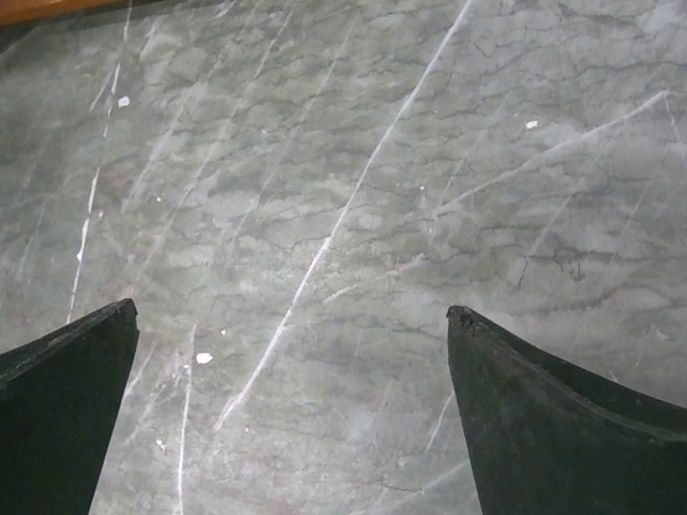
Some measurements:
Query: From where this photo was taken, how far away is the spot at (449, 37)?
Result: ~23 cm.
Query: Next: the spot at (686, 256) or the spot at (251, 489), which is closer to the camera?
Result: The spot at (686, 256).
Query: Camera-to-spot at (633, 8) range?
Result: ~21 cm.
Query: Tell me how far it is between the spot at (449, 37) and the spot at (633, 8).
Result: ~7 cm.
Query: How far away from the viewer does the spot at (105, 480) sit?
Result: ~25 cm.
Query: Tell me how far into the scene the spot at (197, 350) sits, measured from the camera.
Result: ~25 cm.
